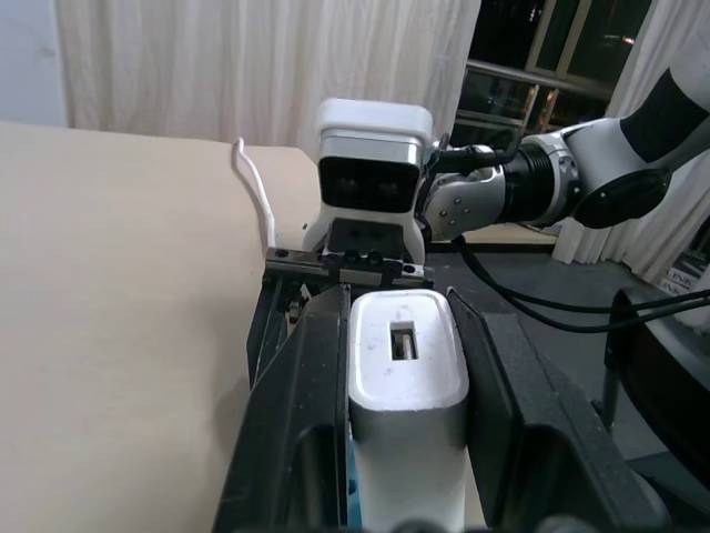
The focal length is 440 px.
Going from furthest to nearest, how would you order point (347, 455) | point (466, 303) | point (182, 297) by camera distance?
point (182, 297) → point (466, 303) → point (347, 455)

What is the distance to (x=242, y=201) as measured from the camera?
0.43 m

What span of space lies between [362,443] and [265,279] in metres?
0.13

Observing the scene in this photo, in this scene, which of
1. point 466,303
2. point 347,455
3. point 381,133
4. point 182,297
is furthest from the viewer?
point 182,297

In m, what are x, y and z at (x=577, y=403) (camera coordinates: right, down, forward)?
(0.031, 0.019, 0.061)

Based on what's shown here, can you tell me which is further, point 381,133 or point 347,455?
point 381,133

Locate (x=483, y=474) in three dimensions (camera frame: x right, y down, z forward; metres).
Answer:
(0.021, 0.034, 0.071)

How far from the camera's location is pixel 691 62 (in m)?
0.26

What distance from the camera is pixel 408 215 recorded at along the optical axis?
8.18 inches

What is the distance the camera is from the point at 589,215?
0.31 m

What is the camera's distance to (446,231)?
294mm

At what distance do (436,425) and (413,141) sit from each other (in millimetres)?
126

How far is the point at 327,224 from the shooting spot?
21.8 centimetres

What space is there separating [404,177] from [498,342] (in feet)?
0.39

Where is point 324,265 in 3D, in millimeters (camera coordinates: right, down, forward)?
(-14, -1, 201)

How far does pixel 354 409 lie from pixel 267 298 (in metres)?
0.12

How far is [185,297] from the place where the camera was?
267mm

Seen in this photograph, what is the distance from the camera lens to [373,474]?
3.24 inches

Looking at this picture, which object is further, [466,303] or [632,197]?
[632,197]

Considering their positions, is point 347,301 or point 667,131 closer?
point 347,301

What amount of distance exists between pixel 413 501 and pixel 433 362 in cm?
3.0

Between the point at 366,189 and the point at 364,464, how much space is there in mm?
129

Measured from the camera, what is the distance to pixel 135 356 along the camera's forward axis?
213mm
